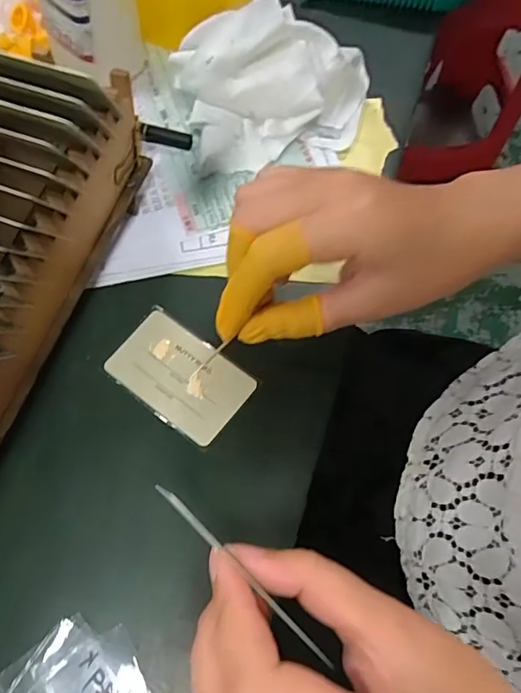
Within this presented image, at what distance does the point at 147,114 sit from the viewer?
0.392 metres

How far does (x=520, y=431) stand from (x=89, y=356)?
29.1cm

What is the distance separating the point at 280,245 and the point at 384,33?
0.954 feet

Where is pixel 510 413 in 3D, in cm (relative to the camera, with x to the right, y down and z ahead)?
(16.7, 5.6, 38.1)

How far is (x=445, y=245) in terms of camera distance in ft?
0.817

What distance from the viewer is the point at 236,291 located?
250 mm

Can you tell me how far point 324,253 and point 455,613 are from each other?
0.266 meters

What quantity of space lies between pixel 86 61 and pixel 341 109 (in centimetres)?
18.1

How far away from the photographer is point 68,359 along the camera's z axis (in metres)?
0.297

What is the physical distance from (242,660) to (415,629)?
6.8cm

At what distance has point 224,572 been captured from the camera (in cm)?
14.9

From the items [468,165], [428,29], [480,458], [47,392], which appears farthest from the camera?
[468,165]

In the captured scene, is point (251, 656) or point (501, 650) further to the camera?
point (501, 650)

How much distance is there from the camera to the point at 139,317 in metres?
0.320

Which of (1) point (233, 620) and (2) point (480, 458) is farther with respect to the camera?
(2) point (480, 458)

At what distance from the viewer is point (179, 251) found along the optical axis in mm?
341

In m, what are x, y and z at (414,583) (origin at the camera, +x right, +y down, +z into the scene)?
(0.110, 0.183, 0.363)

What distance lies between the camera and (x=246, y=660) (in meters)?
0.125

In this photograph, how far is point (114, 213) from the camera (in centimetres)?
32.3

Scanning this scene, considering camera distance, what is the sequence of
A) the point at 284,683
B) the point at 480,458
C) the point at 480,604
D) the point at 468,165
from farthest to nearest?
the point at 468,165
the point at 480,458
the point at 480,604
the point at 284,683

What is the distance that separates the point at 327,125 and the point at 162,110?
120mm

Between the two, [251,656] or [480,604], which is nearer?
[251,656]

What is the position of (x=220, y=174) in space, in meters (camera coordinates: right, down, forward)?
(-0.036, -0.113, 0.370)
